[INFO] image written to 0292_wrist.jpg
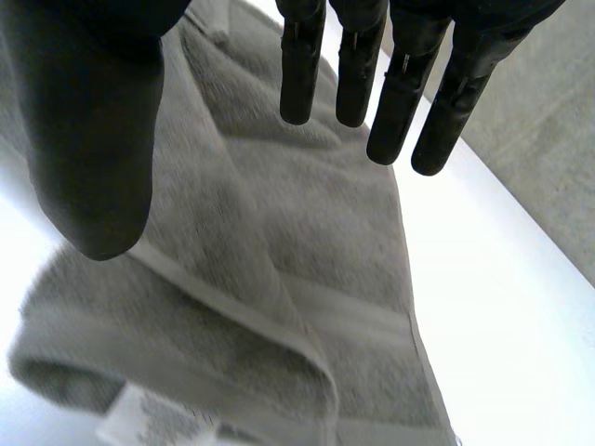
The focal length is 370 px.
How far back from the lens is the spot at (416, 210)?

about 41.4 centimetres

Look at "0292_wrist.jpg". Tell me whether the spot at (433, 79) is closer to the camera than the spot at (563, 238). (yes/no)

no

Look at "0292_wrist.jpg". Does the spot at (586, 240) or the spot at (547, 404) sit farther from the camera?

the spot at (586, 240)

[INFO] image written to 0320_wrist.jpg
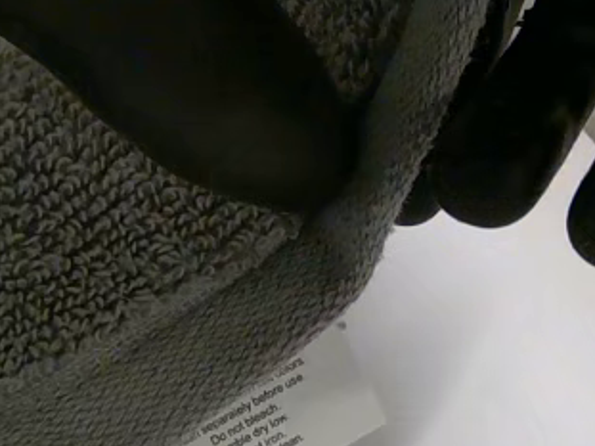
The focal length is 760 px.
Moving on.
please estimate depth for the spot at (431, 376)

about 24.7 centimetres

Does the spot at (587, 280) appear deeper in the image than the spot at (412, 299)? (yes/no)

yes

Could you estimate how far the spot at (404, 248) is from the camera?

about 28.6 centimetres

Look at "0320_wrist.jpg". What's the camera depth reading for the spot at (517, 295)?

about 31.4 centimetres

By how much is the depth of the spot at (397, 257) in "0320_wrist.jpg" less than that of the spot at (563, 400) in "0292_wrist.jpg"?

4.7 centimetres

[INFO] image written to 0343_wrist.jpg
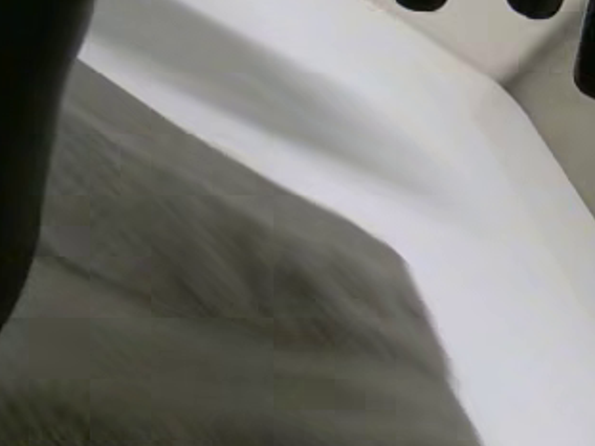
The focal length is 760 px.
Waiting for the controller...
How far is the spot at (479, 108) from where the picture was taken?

about 72.8 centimetres

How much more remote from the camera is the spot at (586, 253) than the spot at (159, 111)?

about 28.7 centimetres

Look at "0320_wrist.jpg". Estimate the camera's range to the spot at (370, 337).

about 24.2 centimetres

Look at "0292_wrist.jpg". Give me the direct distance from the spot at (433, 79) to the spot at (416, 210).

about 43.6 centimetres

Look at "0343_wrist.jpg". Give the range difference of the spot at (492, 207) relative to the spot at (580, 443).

about 16.6 centimetres

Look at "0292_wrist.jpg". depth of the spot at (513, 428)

about 27.0 centimetres

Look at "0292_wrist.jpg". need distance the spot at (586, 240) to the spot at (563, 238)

about 2.8 centimetres

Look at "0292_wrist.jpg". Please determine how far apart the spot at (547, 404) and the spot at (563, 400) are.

about 3.1 centimetres

